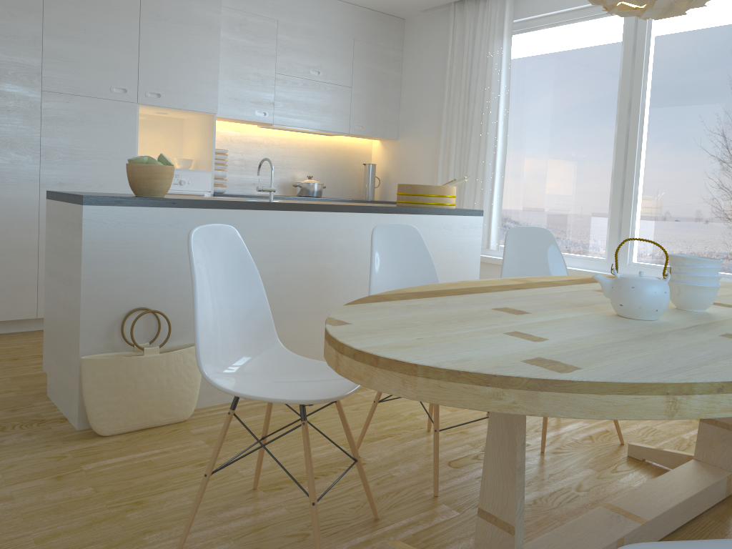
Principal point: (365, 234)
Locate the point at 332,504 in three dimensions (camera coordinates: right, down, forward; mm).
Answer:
(-109, 881, 2065)

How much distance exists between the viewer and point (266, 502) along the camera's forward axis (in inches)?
81.0

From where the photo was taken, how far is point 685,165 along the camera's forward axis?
4.14 meters

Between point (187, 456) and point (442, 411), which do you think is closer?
point (187, 456)

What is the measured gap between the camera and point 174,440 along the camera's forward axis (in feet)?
8.22

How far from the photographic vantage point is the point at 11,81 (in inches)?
152

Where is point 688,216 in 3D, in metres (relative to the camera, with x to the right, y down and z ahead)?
(2.10, -0.11, 4.12)

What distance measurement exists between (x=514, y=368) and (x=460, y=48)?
15.6 ft

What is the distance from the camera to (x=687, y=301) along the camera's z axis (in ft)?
5.97

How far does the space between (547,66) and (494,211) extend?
1.20 meters

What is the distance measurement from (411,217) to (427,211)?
0.13 m

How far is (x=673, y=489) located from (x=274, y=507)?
132cm

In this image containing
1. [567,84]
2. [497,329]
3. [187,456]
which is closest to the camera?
[497,329]

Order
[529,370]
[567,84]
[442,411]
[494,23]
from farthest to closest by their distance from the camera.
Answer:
[494,23], [567,84], [442,411], [529,370]

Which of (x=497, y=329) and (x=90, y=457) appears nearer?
(x=497, y=329)

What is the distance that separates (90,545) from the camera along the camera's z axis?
5.77 feet

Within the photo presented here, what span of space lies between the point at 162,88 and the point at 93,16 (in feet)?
2.04

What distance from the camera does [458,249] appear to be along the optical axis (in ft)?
12.8

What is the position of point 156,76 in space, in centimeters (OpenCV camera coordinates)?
(-147, -110, 443)

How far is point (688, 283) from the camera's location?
181 centimetres

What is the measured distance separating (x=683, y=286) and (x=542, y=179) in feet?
10.7

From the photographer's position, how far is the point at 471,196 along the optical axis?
5.29 metres

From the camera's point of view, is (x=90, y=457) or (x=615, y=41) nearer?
(x=90, y=457)
